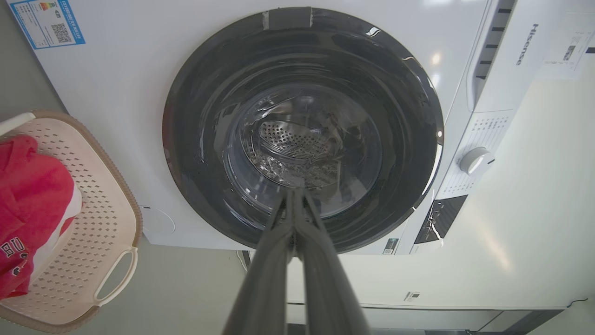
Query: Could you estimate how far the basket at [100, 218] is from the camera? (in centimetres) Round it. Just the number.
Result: 41
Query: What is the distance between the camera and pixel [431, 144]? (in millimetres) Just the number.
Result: 362
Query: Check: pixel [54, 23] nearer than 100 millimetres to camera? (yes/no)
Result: no
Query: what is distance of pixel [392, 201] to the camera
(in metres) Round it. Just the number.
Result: 0.44
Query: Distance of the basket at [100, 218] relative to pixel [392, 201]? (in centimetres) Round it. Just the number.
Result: 56
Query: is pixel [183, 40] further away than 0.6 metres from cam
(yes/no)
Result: no
